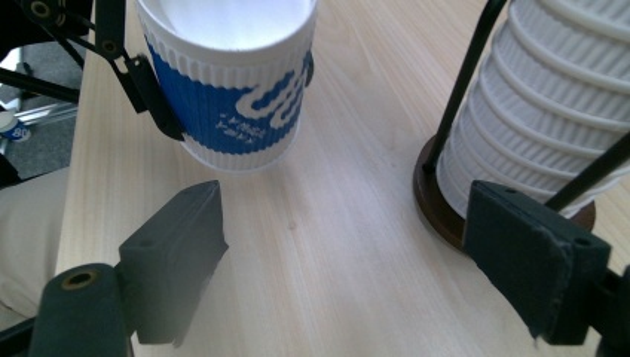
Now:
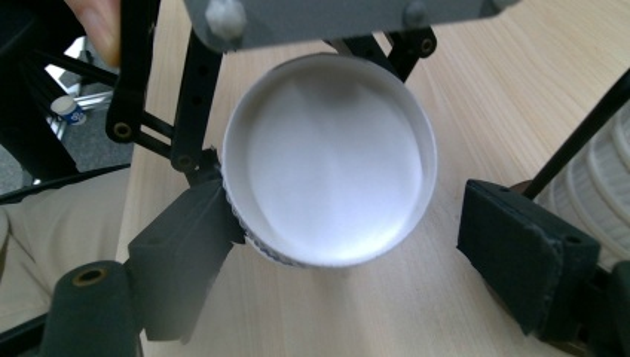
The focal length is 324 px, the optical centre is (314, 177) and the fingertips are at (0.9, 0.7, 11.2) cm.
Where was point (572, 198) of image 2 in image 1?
[477, 124]
